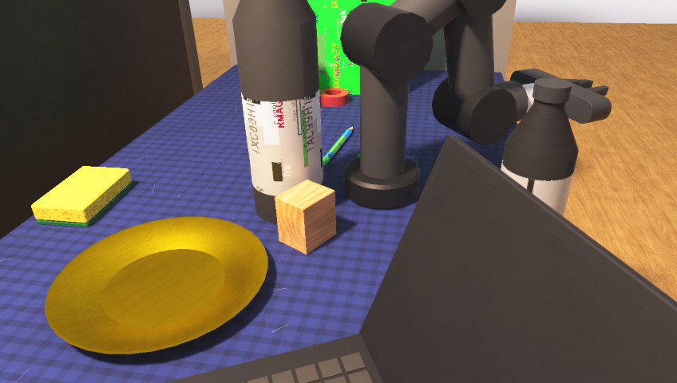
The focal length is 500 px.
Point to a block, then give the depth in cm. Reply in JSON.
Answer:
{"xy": [306, 215], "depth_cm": 52.8}

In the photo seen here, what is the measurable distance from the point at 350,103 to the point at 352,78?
0.061 m

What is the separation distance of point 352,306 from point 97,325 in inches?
9.11

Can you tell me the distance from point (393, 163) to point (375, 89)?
9.8 centimetres

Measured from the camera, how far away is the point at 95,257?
0.533m

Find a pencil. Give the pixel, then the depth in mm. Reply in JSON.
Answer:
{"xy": [336, 146], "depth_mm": 777}

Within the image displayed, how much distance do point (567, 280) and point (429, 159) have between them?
50.8 cm

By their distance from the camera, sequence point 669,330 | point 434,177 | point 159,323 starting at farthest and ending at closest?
point 159,323 → point 434,177 → point 669,330

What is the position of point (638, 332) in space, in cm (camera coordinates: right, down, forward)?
(12.9, 6.0, 21.5)

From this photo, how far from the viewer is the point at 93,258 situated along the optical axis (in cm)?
53.1

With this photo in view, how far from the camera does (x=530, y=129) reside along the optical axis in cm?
44.0

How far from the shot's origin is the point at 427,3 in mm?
548

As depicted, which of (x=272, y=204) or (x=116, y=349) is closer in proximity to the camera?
(x=116, y=349)

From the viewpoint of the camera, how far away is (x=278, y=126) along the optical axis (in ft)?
1.778

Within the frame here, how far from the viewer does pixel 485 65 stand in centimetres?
61.1

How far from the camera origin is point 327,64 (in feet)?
3.287

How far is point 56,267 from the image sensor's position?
0.542 meters

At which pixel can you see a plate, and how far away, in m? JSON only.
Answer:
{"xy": [156, 285], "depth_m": 0.506}

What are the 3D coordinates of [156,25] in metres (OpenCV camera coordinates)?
(-0.411, -0.373, 1.128)

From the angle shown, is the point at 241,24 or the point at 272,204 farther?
the point at 272,204
